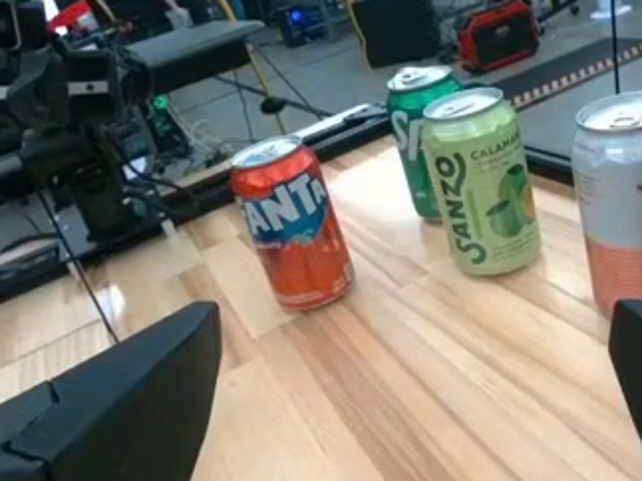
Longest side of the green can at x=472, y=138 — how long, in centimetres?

12.7 cm.

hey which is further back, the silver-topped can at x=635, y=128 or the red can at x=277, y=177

The red can.

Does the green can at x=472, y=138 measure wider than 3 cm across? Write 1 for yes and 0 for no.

1

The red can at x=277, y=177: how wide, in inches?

2.4 in.

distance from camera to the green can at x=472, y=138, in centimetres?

41.1 cm.

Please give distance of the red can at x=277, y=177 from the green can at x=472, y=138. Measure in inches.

5.3 in.

